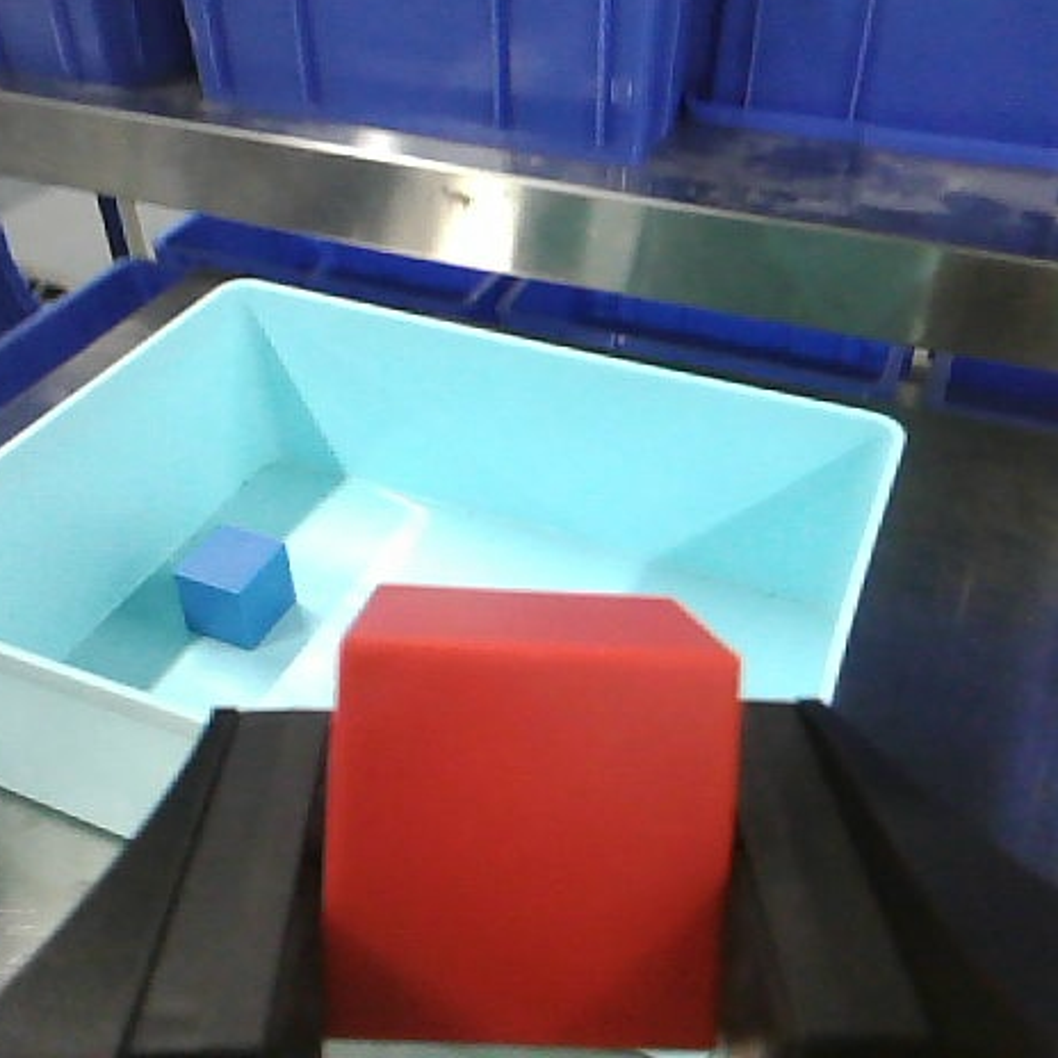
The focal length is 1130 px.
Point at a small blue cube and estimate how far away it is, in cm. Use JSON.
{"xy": [233, 589], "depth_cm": 46.6}
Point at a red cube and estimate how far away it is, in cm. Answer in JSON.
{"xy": [534, 810], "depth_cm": 9.5}
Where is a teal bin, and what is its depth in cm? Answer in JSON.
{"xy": [787, 454], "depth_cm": 46.8}
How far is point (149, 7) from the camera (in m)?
0.773
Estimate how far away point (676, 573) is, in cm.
52.5
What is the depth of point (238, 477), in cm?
56.9
